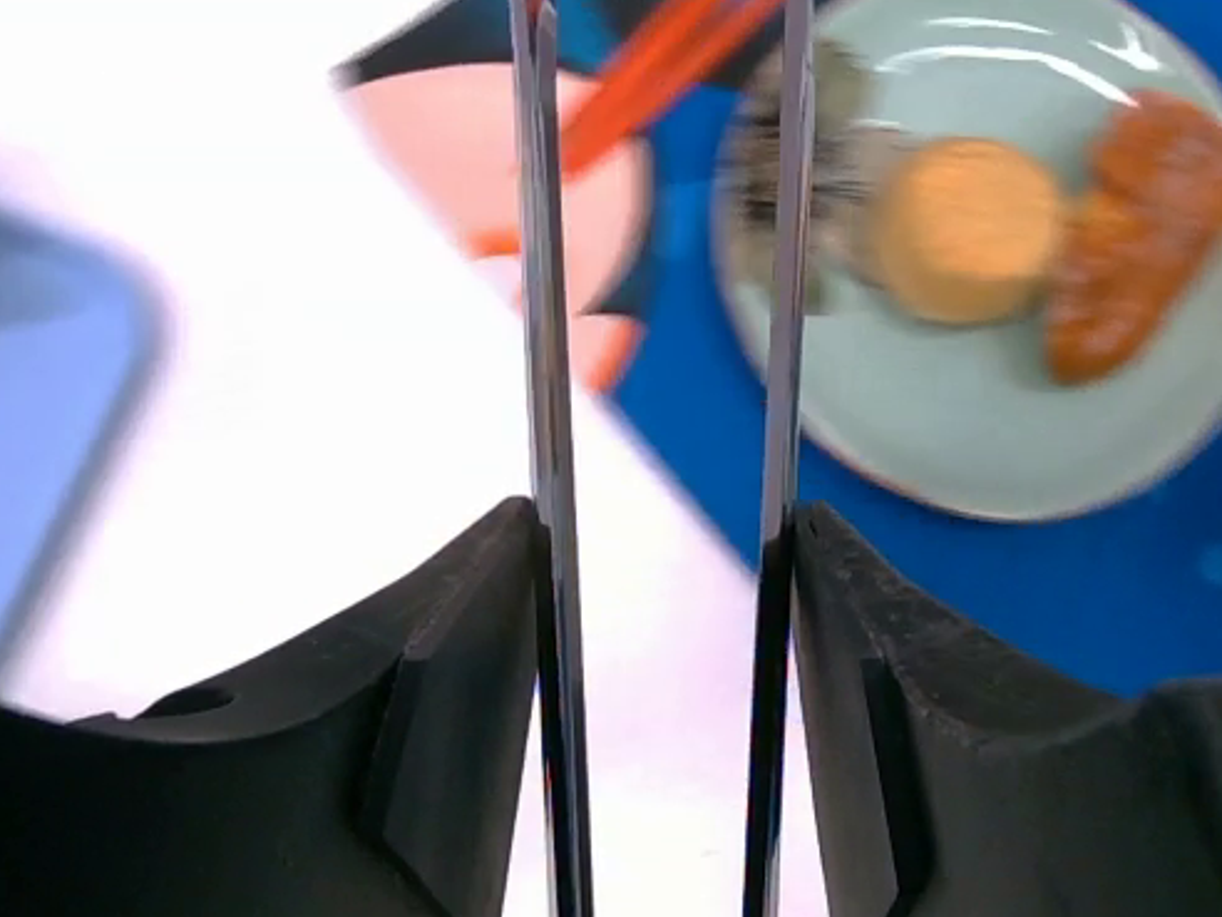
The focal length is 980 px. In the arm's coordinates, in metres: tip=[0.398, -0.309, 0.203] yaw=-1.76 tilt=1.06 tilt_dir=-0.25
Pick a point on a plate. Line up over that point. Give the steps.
Plate: pixel (989, 50)
Spot straight below the gripper: (633, 552)
Error right in the picture ≈ 0.130 m
Error up in the picture ≈ 0.182 m
Picture right, in the arm's axes = (cos(yaw), sin(yaw)) = (cos(-1.76), sin(-1.76)) = (-0.188, -0.982)
Picture up, in the arm's axes = (-sin(yaw), cos(yaw)) = (0.982, -0.188)
Move = error right × picture right + error up × picture up = 0.130 × (-0.188, -0.982) + 0.182 × (0.982, -0.188) = (0.154, -0.162) m
New position = tip + move = (0.398, -0.309) + (0.154, -0.162) = (0.552, -0.471) m
Distance to move = √(0.154² + (-0.162)²) = 0.224 m
Lined up to begin with (within 0.02 m)? 0.224 ≥ 0.02, so no
